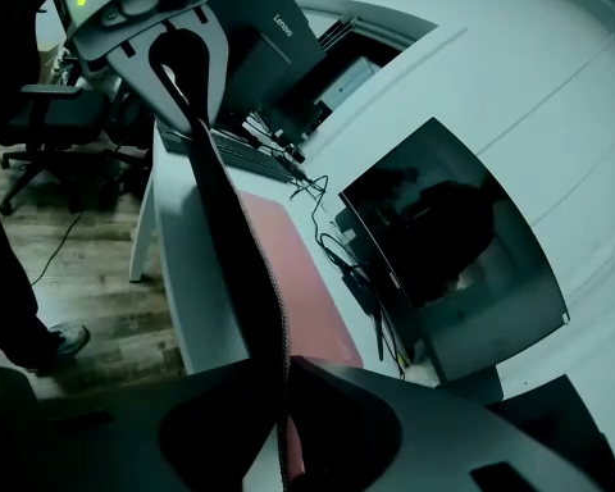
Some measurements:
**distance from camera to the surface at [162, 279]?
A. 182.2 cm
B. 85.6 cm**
B. 85.6 cm

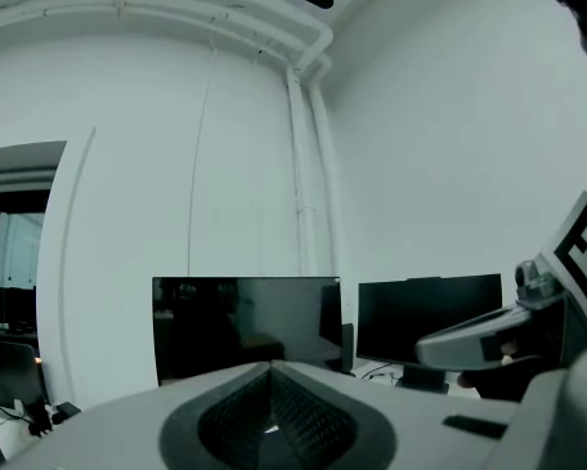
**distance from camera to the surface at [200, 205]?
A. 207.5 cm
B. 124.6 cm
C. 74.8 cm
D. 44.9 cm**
C. 74.8 cm

